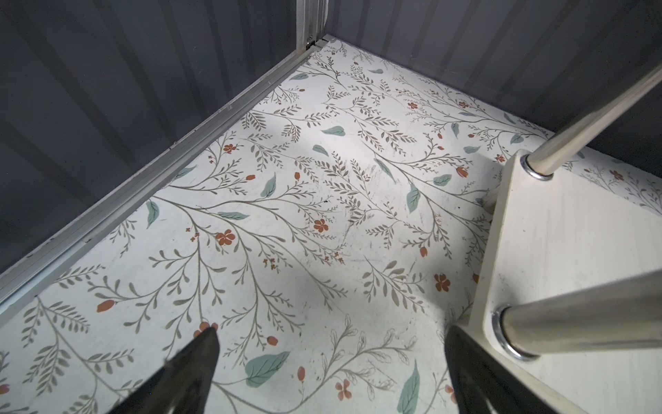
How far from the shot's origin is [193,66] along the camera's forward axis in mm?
298

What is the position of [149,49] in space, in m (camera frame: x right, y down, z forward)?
(-0.192, -0.156, 0.245)

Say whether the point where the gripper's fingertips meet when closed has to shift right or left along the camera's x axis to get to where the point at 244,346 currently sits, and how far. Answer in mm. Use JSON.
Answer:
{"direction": "left", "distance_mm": 65}

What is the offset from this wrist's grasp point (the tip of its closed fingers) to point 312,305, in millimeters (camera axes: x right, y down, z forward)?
(-15, 27, 103)

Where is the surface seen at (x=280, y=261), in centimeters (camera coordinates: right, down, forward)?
(-4.7, 4.6, 21.2)

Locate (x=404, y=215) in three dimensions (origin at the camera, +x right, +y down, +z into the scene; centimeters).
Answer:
(8.1, 0.9, 25.6)

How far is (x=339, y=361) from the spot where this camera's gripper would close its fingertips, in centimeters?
10.5

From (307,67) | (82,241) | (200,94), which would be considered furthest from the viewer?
(307,67)

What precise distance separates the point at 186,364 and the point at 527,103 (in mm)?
552

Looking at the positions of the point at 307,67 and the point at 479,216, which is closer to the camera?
the point at 479,216

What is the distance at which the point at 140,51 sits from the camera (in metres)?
0.239

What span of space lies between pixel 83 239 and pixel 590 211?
0.473m

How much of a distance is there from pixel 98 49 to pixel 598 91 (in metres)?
0.633

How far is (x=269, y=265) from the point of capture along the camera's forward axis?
0.685ft

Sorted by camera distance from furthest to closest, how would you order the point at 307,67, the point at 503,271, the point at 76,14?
the point at 307,67 → the point at 76,14 → the point at 503,271

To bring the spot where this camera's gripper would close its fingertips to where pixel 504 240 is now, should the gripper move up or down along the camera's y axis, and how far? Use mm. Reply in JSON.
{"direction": "up", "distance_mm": 27}

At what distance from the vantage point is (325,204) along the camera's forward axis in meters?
0.249

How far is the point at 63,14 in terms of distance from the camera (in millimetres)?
182

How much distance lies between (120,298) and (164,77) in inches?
9.06

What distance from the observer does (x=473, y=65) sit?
40.5 centimetres

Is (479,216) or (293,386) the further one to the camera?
(479,216)

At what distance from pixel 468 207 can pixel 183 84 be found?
0.380 m

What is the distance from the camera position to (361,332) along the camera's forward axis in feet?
0.629

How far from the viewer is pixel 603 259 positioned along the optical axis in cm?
18.1

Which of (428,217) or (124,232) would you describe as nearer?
(124,232)

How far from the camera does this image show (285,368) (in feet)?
0.566

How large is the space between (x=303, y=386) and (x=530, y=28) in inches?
20.21
